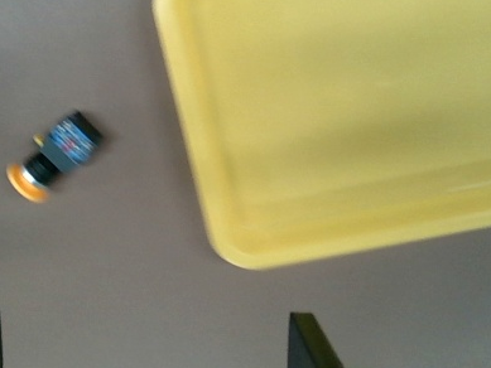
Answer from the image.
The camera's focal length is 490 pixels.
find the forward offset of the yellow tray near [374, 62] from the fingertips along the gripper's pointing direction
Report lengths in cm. 23.9 cm
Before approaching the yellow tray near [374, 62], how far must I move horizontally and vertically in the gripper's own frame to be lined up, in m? Right by 0.167 m, then up by 0.100 m
